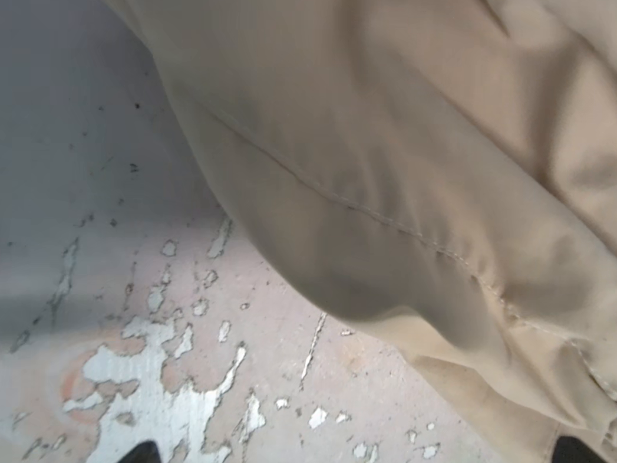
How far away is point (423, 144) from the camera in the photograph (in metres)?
0.13

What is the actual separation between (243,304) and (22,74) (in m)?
0.09

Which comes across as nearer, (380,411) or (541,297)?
(541,297)

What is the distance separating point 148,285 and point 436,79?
113 mm

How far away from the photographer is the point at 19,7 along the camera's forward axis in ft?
0.37

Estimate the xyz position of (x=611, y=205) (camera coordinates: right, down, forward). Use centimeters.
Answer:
(11.7, -0.9, 13.9)

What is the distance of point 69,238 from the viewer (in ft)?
0.41

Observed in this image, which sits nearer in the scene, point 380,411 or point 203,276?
point 203,276

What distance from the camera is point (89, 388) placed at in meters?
0.14

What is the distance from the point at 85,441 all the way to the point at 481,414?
15.6 cm

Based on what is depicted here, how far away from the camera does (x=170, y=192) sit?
0.13m

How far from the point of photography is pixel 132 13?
114 mm

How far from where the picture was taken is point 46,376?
0.13 metres

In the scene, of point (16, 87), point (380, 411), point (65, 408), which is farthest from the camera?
point (380, 411)

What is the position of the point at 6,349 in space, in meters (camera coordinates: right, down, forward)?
(-0.088, 0.032, 0.130)

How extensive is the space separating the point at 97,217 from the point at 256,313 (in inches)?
2.25

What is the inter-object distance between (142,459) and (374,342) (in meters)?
0.09

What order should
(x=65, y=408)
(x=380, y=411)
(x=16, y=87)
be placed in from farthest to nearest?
(x=380, y=411), (x=65, y=408), (x=16, y=87)

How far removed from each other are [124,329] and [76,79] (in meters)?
0.07

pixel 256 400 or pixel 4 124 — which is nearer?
pixel 4 124

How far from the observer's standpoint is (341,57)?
0.12m

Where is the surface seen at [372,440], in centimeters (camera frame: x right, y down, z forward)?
(2.9, 8.4, 16.9)

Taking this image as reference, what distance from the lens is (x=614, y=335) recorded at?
13.8cm
